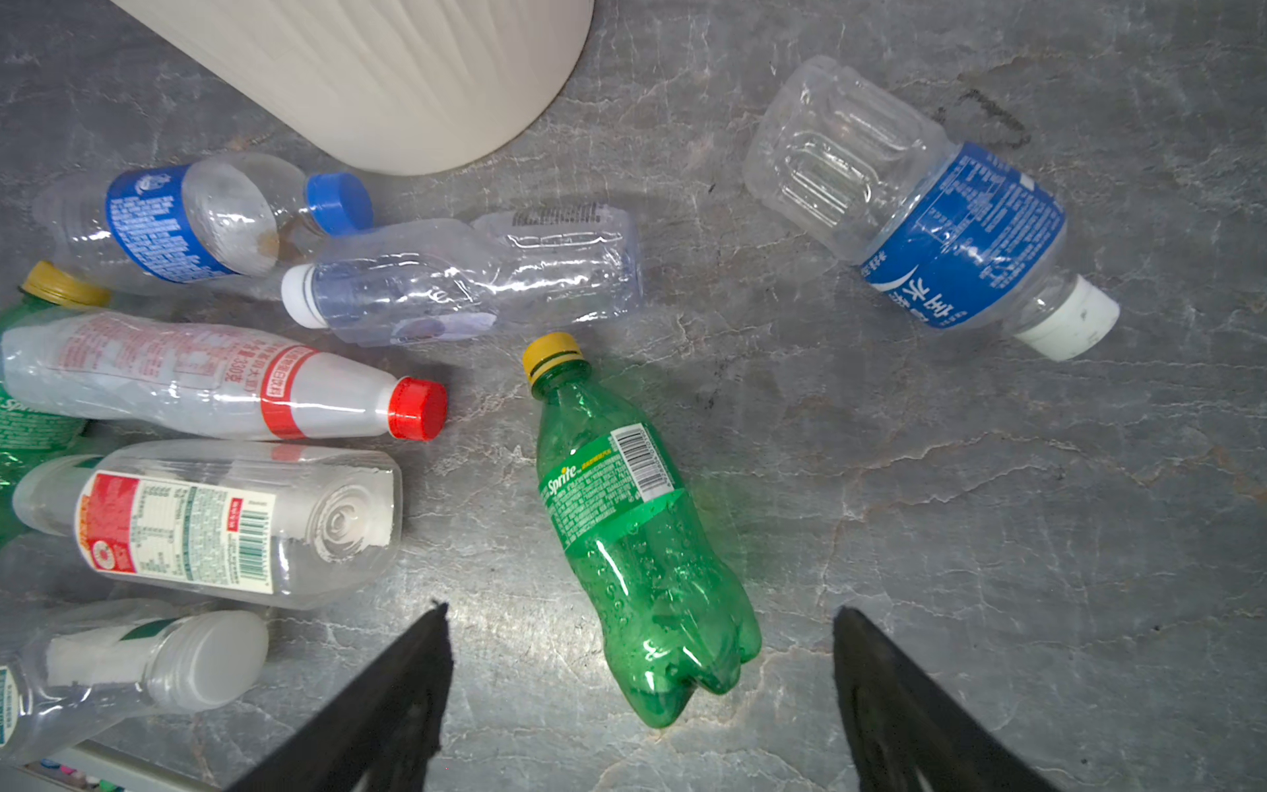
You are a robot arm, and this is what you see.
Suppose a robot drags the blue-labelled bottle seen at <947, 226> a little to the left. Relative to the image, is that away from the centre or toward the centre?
toward the centre
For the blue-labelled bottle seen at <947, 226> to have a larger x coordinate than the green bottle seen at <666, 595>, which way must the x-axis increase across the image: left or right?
right
